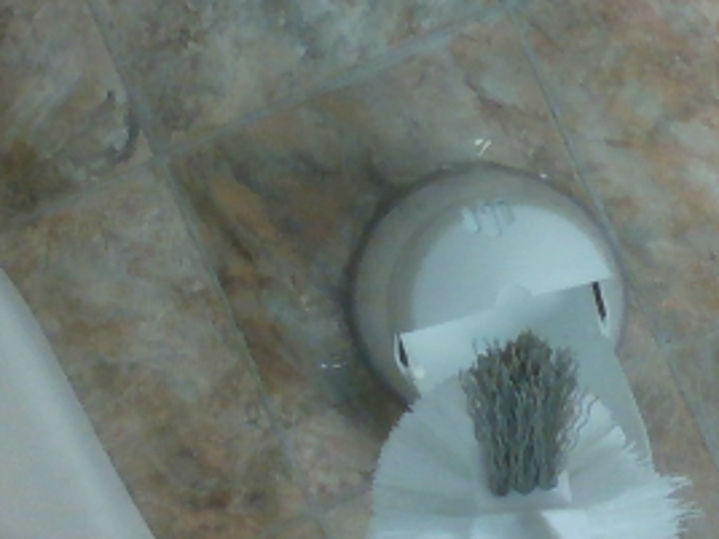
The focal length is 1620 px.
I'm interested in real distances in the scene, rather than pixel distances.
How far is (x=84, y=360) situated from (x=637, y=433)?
0.975 ft

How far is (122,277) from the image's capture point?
0.853m

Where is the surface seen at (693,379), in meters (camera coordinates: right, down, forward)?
(0.173, 0.057, 0.843)

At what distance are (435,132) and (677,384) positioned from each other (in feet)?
0.593

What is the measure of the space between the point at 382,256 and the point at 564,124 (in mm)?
122

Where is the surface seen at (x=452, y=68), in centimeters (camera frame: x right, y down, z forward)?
(4.8, -10.5, 84.5)

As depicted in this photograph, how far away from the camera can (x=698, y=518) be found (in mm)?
845

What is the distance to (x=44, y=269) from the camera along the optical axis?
2.804 feet

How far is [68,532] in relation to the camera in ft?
2.751

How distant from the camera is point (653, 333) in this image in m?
0.844

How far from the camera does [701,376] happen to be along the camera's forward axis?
84.3 cm

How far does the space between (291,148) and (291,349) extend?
0.344 ft

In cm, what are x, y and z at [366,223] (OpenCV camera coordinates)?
(0.3, -2.4, 84.8)

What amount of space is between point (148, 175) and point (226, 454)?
150mm

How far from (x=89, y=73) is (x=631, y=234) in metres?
0.295

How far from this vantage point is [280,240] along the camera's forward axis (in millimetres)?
850

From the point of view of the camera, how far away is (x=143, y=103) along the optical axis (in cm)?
85.0

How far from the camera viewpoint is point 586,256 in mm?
675
